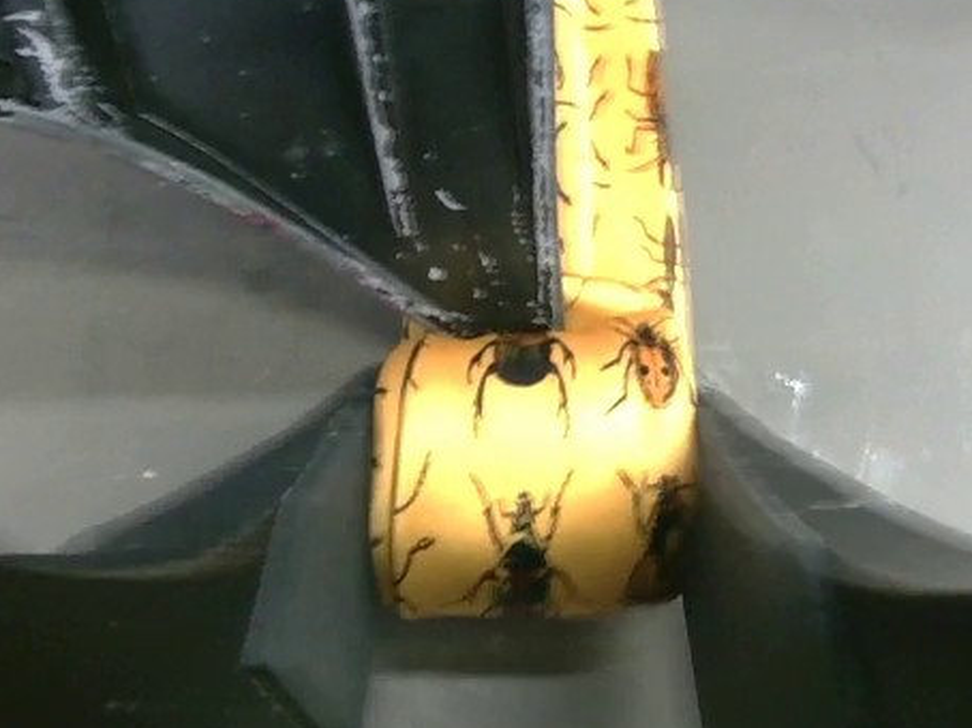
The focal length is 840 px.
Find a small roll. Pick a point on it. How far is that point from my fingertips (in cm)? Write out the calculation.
Where the fingertips would meet: at (528, 385), depth ≈ 14.9 cm
Small roll: at (534, 452), depth ≈ 11.4 cm
Forward = object depth - fingertip depth = 11.4 - 14.9 = -3.5 cm
Right of the fingertips ≈ 0.1 cm
Down from the fingertips ≈ 0.5 cm
Straight-line distance = √(forward² + right² + down²) = √((-3.5)² + 0.1² + 0.5²) = 3.5 cm
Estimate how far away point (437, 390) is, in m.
0.117
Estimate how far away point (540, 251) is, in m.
0.110
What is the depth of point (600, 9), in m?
0.147
